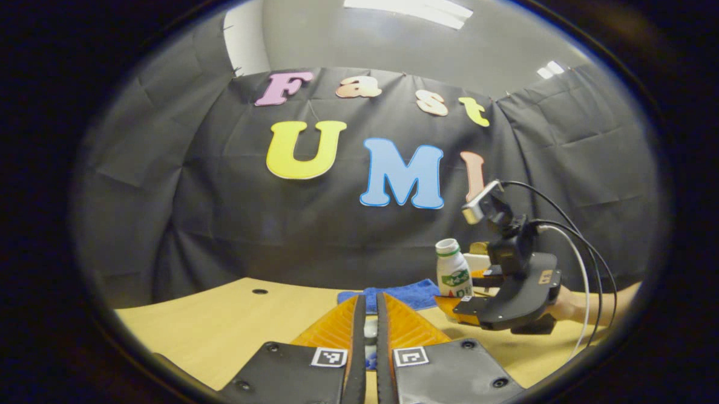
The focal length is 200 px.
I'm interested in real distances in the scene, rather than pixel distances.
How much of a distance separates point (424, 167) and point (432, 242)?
0.377m

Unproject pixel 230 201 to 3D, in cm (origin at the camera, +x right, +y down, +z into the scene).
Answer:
(-55.0, -1.2, 70.0)

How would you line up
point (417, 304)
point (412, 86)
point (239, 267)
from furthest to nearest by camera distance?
1. point (412, 86)
2. point (239, 267)
3. point (417, 304)

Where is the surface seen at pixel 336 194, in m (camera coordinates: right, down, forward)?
(-0.091, -0.034, 0.774)

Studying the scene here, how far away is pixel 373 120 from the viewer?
86.3 cm

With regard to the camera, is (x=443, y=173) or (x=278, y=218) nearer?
(x=278, y=218)

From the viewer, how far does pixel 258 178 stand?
0.736m

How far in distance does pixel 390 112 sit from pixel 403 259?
794mm

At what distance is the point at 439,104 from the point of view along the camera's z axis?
3.121 feet

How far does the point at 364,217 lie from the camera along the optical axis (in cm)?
76.8

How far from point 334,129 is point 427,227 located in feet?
2.079

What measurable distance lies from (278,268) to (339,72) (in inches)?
49.84

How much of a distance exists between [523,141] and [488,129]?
0.256 meters

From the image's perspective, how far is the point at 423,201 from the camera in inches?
31.30

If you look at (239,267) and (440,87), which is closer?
(239,267)

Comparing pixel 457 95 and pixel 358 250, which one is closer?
pixel 358 250

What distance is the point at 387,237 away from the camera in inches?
29.91

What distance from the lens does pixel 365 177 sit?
79.4 cm

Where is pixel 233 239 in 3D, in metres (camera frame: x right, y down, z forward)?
(-0.534, 0.172, 0.685)

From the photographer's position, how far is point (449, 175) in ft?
2.748

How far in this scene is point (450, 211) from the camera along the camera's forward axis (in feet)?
2.620

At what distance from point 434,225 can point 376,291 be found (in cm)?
39.5

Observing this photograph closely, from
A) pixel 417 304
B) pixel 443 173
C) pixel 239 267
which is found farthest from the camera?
pixel 443 173
